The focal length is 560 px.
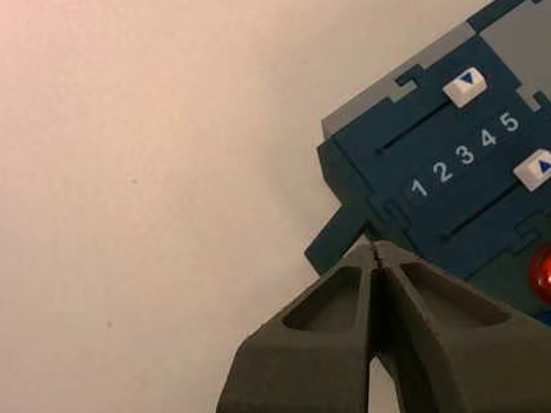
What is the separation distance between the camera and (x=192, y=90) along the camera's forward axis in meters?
0.396

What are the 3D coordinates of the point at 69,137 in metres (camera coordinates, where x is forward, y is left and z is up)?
(0.402, 0.142, 0.049)

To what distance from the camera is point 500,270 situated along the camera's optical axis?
10.36 inches

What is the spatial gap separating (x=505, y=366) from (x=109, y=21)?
0.406m

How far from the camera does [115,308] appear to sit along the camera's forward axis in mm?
376

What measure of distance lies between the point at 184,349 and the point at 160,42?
21.5 centimetres

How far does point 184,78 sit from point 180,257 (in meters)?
0.126

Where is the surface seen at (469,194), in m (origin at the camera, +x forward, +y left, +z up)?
(0.271, -0.098, 0.006)

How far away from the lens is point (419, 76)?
0.935 ft

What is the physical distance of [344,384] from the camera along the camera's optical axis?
74 mm

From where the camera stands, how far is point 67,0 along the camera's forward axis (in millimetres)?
422

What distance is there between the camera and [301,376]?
7.7 centimetres

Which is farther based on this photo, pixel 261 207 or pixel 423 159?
pixel 261 207

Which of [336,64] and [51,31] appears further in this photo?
[51,31]

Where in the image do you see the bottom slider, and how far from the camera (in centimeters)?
(537, 170), 25.5 centimeters

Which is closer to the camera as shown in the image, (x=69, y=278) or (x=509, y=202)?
(x=509, y=202)

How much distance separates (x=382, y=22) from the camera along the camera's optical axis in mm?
385

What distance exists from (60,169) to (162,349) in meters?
0.143
